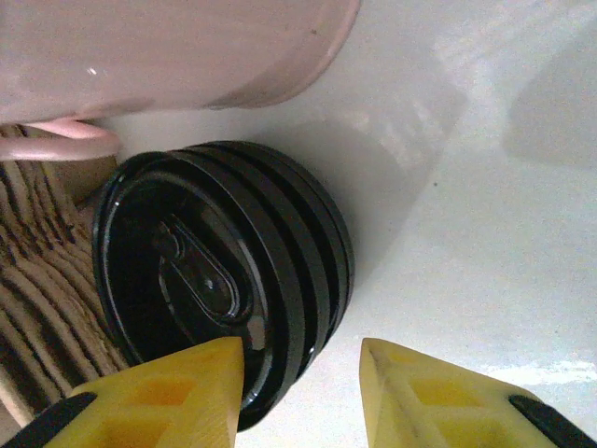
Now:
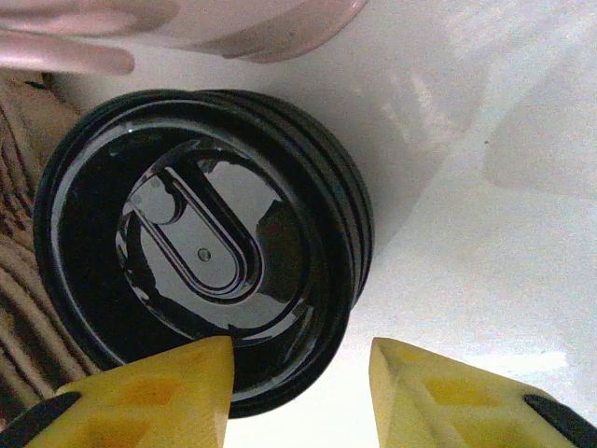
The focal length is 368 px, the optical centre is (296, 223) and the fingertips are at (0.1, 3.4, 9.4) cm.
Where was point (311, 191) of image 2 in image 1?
[269, 229]
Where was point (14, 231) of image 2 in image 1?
[43, 250]
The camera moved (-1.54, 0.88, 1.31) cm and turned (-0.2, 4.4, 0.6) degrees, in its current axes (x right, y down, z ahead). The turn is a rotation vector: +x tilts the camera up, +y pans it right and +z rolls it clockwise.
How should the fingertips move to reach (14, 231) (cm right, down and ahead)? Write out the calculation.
Match in image 1: (43, 250)
Lens distortion: small
With the camera's turn undone = (43, 250) rotated by (0.2, -4.4, -0.6) degrees = (-1, 253)
Shift in y = 253 − 231 = 22 px
Pixels from centre = 253 − 223 = 30 px
Depth = (focal length × move down − pixels from centre × move ahead) / shift = (368 × 0.88 − 30 × 1.31) / 22 = (323.84 − 39.3) / 22 = 284.54 / 22 = 12.9 cm
Right of the camera = (x − centre x) × depth / focal length = (14 − 296) × 12.9 / 368 = -9.9 cm
Down from the camera = (y − centre y) × depth / focal length = (231 − 223) × 12.9 / 368 = 0.3 cm
Offset = (right, down, depth) − fingertips = (-9.9, 0.3, 12.9) − (0.1, 3.4, 9.4) = (-10.0, -3.1, 3.5) cm
Between the fingers? no
